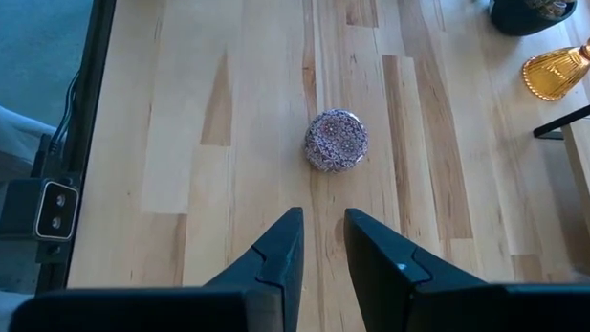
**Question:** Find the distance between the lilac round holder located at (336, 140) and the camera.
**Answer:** Around 30.5 centimetres

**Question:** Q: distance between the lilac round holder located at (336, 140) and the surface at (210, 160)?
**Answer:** Around 12.9 centimetres

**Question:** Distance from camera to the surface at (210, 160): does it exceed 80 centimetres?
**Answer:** No

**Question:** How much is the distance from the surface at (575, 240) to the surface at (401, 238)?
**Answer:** Around 43.1 centimetres

